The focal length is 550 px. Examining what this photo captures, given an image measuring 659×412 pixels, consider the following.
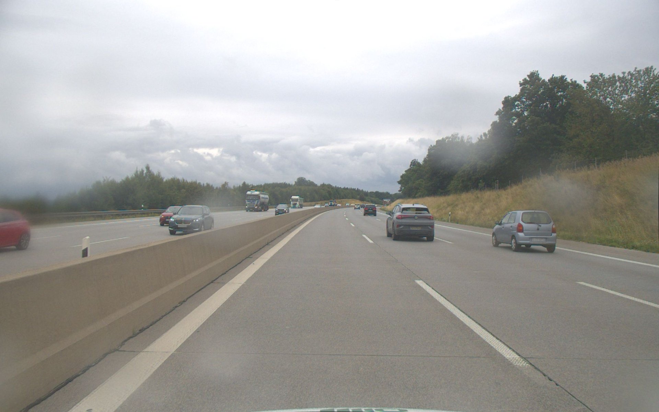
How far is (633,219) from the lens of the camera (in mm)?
30754

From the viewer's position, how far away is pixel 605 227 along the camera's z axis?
105 ft

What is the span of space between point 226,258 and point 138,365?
721cm

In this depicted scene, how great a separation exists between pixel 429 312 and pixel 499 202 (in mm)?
55422

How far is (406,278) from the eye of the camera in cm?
1179

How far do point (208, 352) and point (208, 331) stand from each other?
975 mm

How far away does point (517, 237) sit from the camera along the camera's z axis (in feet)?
65.3

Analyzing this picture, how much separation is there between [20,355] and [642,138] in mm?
68047

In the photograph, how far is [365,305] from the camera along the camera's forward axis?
8.64 m

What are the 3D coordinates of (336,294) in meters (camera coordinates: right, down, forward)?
(0.02, 1.50, 9.58)

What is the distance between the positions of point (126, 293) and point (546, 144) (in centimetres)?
7522

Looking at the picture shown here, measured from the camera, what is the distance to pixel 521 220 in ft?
65.0

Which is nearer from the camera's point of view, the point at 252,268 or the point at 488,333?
the point at 488,333

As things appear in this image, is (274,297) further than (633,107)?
No

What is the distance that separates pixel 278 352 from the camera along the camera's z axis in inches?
224

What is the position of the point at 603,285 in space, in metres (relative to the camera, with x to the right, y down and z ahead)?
(5.43, 1.60, 11.18)

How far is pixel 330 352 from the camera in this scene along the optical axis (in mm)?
5685

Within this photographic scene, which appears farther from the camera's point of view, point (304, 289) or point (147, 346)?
point (304, 289)

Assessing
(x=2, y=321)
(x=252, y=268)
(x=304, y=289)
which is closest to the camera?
(x=2, y=321)

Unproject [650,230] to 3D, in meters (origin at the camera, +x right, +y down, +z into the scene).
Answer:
(16.08, 1.37, 28.27)

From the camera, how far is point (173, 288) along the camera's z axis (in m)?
8.05

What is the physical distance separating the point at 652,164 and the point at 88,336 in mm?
36765

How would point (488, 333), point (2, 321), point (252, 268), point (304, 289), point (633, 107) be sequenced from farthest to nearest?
1. point (633, 107)
2. point (252, 268)
3. point (304, 289)
4. point (488, 333)
5. point (2, 321)
